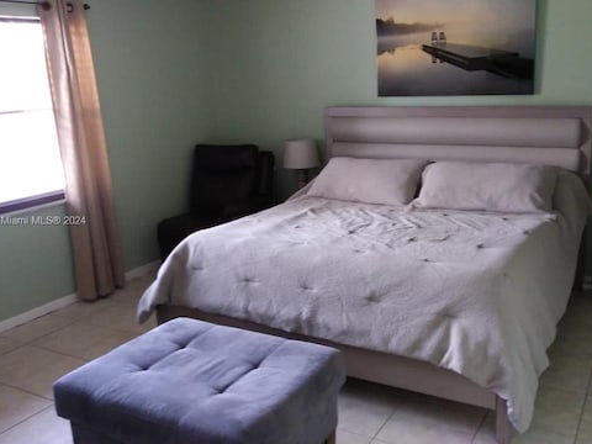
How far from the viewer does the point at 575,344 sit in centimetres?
300

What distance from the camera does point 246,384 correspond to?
1.90m

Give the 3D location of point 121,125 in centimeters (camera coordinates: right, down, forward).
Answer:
(-125, -69, 427)

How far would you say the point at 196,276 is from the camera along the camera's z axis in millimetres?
2967

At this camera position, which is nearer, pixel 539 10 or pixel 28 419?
pixel 28 419

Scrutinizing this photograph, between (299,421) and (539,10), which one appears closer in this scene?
(299,421)

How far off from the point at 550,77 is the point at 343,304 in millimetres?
2227

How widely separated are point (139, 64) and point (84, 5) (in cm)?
62

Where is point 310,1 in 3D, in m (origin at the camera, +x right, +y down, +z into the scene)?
(0.11, -1.64, 4.36)

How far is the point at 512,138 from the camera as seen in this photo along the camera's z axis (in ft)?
12.3

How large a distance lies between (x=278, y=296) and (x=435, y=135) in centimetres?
192

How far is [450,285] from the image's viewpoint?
2.29 meters

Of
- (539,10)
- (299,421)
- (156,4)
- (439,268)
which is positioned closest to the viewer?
(299,421)

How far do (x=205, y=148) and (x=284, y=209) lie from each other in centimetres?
134

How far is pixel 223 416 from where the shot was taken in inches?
67.9

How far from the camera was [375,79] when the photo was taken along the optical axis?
13.9ft

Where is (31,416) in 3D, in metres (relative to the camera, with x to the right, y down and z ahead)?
(-1.18, 0.87, 2.69)

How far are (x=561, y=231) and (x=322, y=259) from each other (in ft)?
4.71

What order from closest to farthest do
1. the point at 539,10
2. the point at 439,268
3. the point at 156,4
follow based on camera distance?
the point at 439,268 → the point at 539,10 → the point at 156,4

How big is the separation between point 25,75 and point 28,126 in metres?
0.30

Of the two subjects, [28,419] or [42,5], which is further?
[42,5]

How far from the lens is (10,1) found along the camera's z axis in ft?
11.5

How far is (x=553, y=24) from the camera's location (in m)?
3.56
